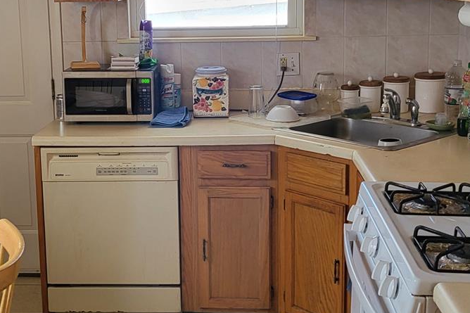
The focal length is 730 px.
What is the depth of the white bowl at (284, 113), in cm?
349.8
